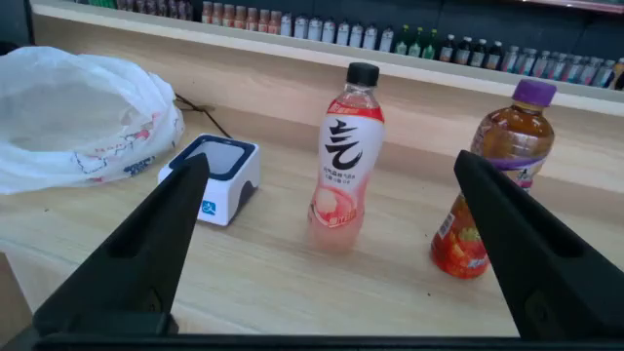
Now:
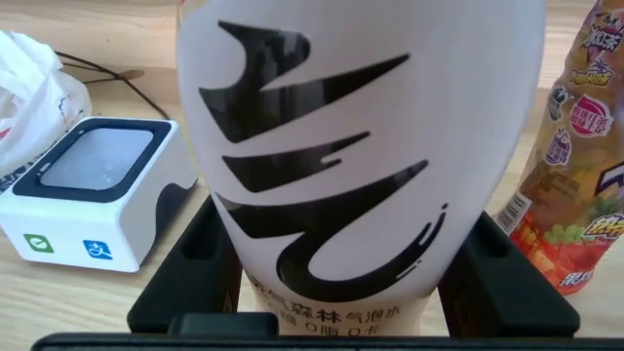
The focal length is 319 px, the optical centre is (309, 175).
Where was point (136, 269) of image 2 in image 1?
[226, 224]
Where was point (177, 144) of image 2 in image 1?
[256, 159]
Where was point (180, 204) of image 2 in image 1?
[249, 195]
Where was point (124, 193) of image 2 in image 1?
[231, 177]
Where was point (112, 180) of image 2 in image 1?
[222, 170]
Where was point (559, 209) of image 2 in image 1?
[465, 219]
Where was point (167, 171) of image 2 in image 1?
[249, 172]
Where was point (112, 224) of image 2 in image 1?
[225, 193]
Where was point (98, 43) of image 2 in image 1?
[187, 83]
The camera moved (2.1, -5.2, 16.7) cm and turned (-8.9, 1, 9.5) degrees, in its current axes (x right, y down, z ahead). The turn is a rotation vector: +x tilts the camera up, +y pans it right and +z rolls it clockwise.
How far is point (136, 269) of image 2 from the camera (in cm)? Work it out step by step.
In image 1: (226, 224)
Lens distortion: small
Without the rotation = (226, 224) rotated by (8.9, -1, -9.5) degrees = (226, 188)
Shift in x = 226 - 136 = 90 px
Pixels from centre = 226 - 309 = -83 px
Depth = (focal length * move right - pixels from centre * move ahead) / shift = (319 * 2.1 - (-83) * 16.7) / 90 = (669.9 - (-1386.1)) / 90 = 2056 / 90 = 22.8 cm
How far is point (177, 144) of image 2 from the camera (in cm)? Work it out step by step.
In image 1: (256, 159)
Lens distortion: small
Without the rotation = (256, 159) rotated by (8.9, -1, -9.5) degrees = (243, 118)
Shift in x = 243 - 177 = 66 px
Pixels from centre = 243 - 309 = -66 px
Depth = (focal length * move right - pixels from centre * move ahead) / shift = (319 * 2.1 - (-66) * 16.7) / 66 = (669.9 - (-1102.2)) / 66 = 1772.1 / 66 = 26.8 cm
